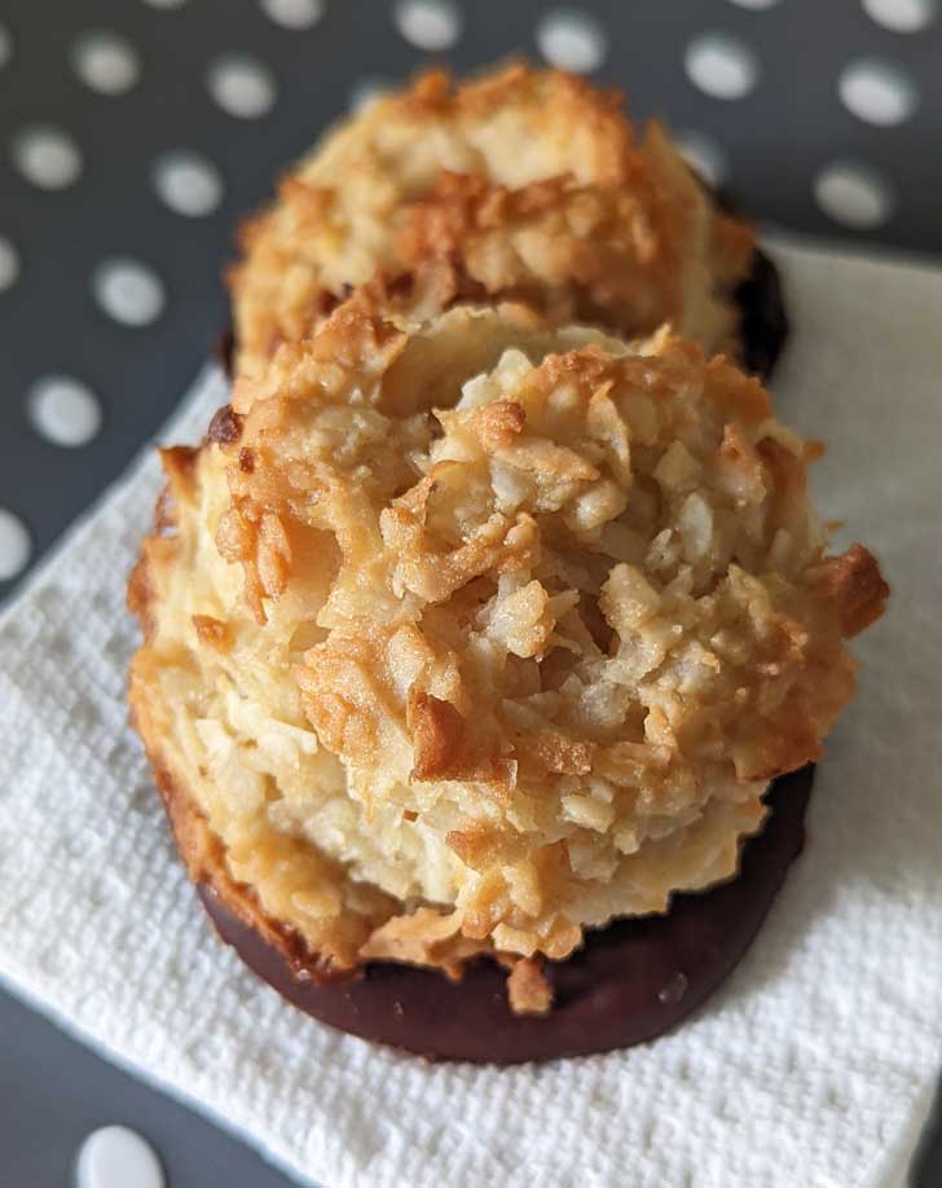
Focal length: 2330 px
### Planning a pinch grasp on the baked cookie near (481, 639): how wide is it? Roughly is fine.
0.05 m

